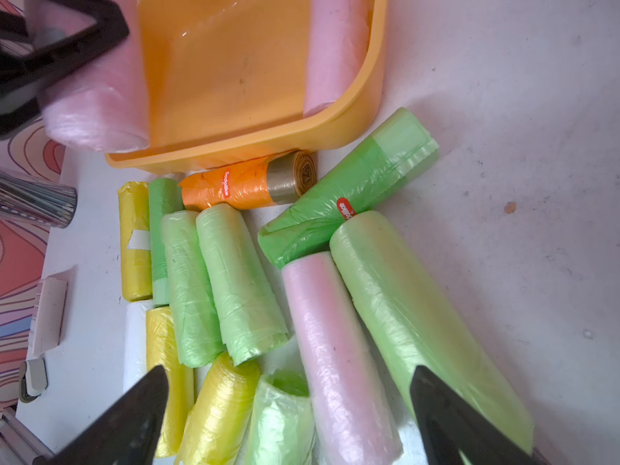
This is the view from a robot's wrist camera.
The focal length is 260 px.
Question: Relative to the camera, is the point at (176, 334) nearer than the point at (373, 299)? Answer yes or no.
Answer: no

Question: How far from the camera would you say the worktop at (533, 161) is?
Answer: 0.188 m

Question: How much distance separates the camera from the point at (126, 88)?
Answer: 0.156 m

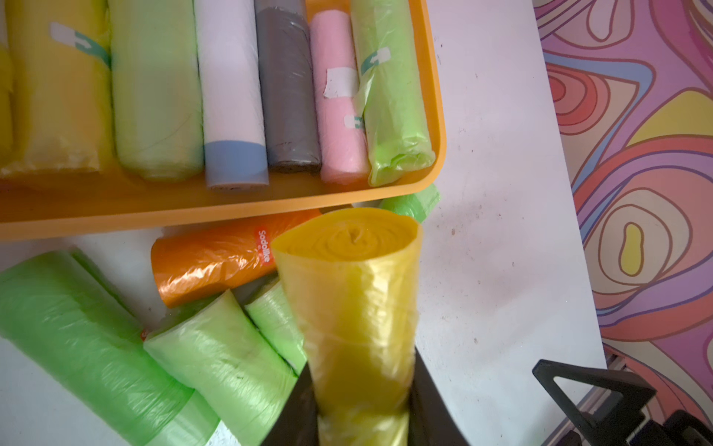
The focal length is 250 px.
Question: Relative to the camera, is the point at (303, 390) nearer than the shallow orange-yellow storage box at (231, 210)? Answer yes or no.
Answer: yes

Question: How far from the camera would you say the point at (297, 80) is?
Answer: 0.201 m

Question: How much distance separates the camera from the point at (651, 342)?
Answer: 0.451 m

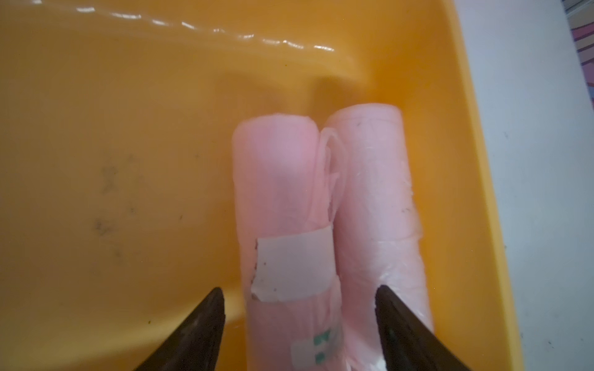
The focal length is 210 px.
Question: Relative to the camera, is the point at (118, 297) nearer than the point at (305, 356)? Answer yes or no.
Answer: no

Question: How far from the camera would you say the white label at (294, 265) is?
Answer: 0.085 m

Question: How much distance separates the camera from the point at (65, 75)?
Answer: 0.109 m

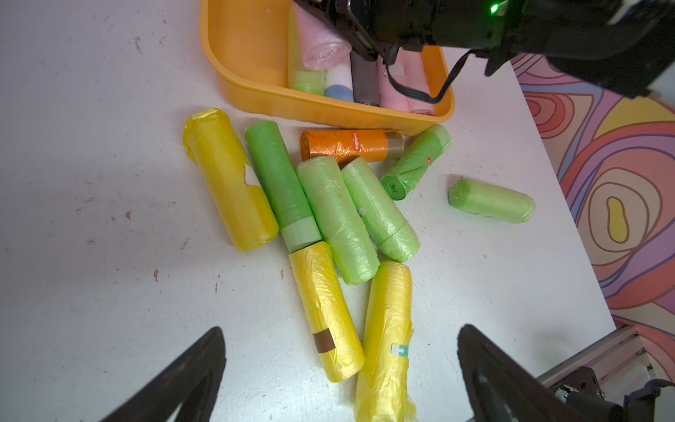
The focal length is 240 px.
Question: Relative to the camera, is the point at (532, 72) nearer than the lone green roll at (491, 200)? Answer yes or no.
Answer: no

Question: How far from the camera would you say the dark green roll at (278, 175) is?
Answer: 0.267 m

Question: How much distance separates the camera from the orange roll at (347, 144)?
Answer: 0.309 m

